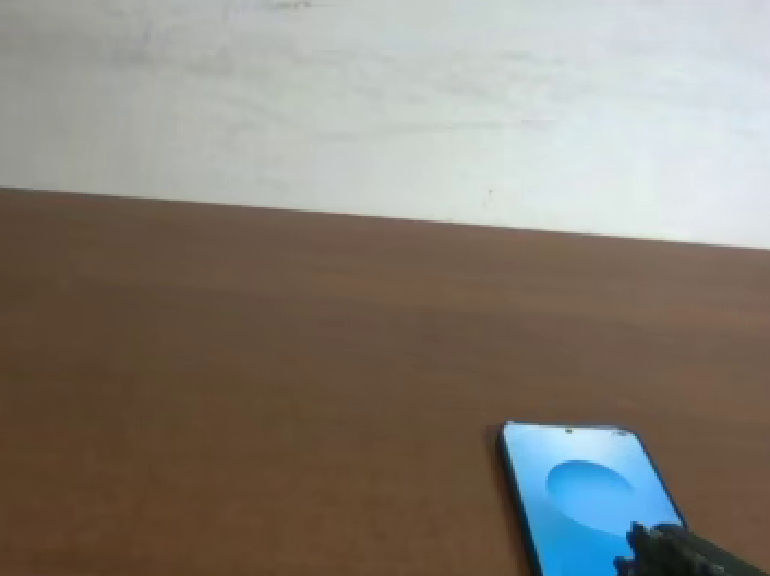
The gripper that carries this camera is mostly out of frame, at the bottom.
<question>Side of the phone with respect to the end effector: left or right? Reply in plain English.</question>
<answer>Looks like right.</answer>
